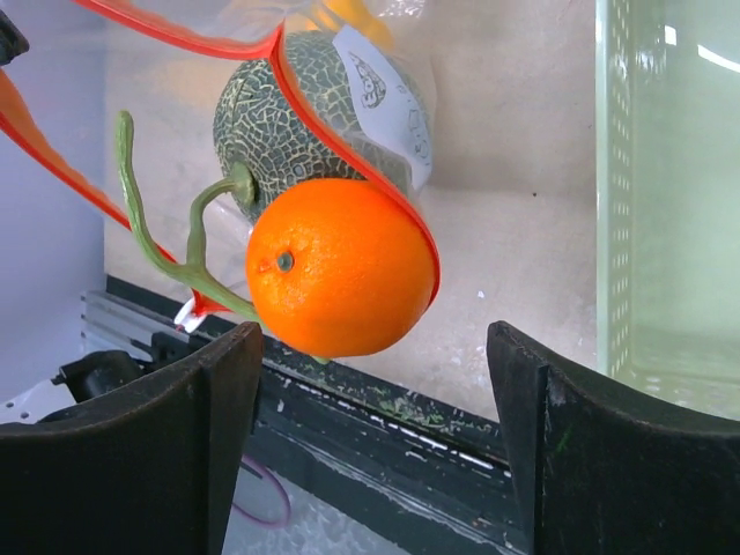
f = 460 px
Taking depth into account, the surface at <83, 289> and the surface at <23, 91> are 280 mm apart.
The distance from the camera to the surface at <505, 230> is 338 mm.
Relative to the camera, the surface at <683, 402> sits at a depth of 282 mm.
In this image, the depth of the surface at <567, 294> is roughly 318 mm.
